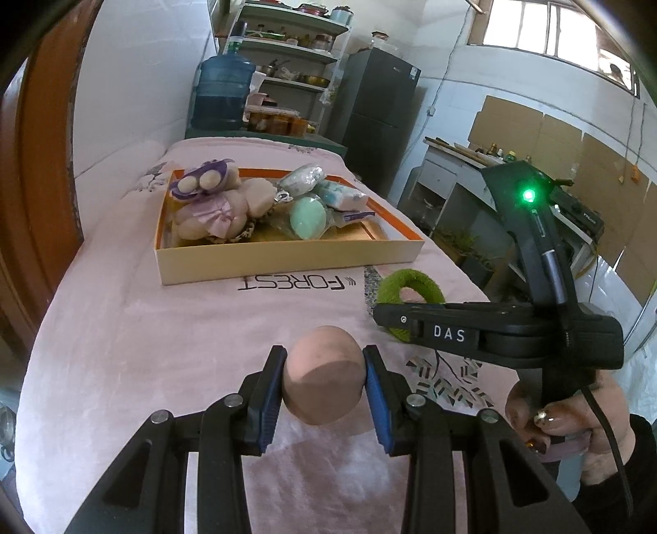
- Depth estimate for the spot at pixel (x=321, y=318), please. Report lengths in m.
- 0.200 m.
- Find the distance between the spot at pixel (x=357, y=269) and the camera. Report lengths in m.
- 0.272 m.
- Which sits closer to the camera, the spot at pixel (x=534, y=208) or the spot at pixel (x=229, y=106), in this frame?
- The spot at pixel (x=534, y=208).
